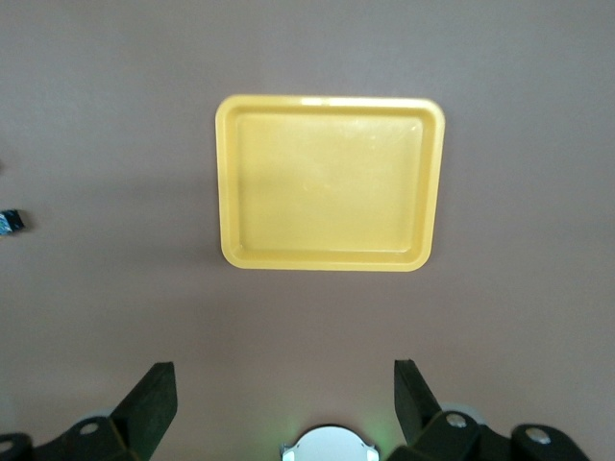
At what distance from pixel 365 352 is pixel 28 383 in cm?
64.5

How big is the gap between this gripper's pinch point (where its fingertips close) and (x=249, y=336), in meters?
0.527

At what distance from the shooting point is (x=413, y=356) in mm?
671

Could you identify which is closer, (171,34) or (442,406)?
(171,34)

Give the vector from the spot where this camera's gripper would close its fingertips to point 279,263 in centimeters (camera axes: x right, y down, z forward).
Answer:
(-3.9, -0.8, 44.0)

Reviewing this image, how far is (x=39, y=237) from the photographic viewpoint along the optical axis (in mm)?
622

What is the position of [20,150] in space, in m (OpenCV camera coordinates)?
(-0.456, -0.129, 0.581)

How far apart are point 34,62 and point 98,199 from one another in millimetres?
214

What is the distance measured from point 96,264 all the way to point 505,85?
2.339 ft

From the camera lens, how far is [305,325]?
0.658 meters

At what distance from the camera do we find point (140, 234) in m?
0.617

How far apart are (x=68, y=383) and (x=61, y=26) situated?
0.620 metres

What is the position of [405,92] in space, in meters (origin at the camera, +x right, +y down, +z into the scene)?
(0.142, -0.206, 0.546)

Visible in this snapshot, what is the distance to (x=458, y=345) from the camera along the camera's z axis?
663 mm

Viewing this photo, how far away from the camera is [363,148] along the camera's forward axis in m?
0.574

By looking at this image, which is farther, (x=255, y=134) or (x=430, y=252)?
(x=430, y=252)

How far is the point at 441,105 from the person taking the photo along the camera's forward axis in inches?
21.64

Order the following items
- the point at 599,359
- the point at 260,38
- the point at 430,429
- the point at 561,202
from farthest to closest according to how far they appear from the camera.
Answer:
the point at 599,359 > the point at 561,202 > the point at 260,38 > the point at 430,429

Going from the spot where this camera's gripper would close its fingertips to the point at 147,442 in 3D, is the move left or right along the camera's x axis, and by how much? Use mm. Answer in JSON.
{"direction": "left", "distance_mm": 44}

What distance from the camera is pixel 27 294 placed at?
652 mm

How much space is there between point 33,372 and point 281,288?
1.664 ft

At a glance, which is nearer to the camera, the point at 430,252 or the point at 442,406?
the point at 430,252

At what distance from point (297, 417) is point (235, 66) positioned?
0.630 metres

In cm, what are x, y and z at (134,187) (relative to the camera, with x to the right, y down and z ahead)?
(-28.3, -7.1, 59.5)

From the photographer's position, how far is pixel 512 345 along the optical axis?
2.166ft

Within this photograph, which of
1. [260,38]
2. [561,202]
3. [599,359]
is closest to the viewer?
[260,38]

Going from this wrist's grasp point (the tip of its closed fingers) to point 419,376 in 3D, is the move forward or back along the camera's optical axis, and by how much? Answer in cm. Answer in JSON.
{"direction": "back", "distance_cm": 3.3}
